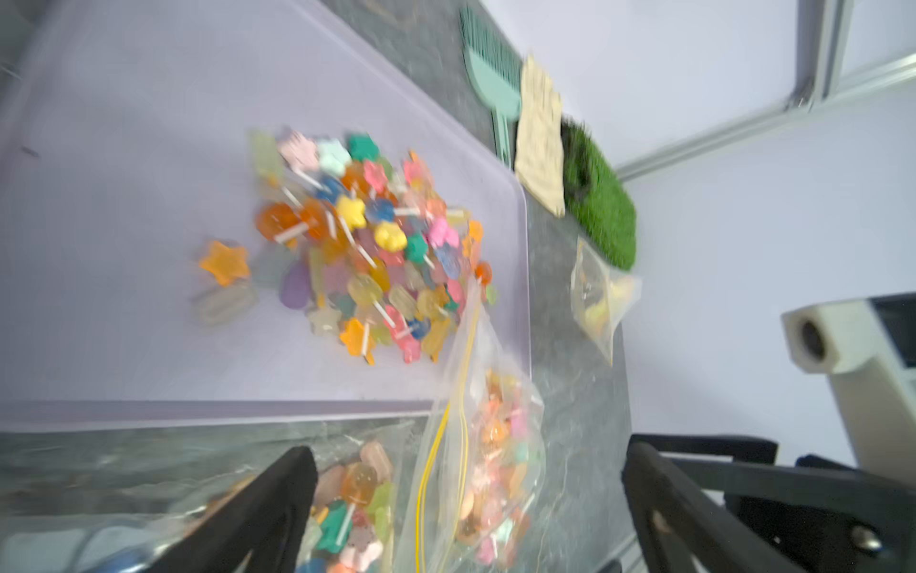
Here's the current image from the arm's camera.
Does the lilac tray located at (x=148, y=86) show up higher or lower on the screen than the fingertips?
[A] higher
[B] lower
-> A
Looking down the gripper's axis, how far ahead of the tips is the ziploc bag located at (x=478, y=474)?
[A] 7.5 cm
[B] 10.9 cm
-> B
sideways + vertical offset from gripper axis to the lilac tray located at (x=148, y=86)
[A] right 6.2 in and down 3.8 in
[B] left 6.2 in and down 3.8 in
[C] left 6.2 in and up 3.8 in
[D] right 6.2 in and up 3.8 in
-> C
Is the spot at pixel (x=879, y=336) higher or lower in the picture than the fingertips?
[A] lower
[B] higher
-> B
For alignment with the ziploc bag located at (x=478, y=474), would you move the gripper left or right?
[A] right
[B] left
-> A
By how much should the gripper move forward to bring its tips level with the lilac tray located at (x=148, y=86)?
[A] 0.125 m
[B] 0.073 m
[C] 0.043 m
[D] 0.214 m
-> A
